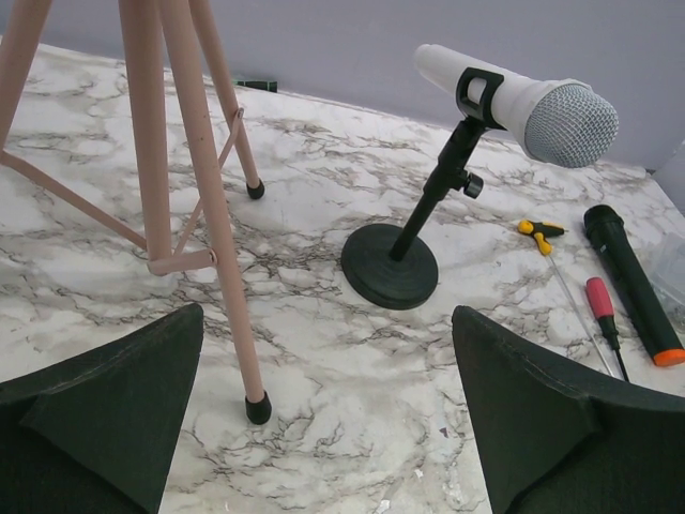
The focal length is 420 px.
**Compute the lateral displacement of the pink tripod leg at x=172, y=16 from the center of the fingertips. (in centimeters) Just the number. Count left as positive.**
6.8

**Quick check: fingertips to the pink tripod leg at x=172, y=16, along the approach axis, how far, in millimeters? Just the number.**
115

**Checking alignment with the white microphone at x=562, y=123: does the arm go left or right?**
right

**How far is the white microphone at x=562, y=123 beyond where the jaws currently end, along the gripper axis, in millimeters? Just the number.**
130

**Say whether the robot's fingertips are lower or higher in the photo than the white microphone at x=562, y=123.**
lower

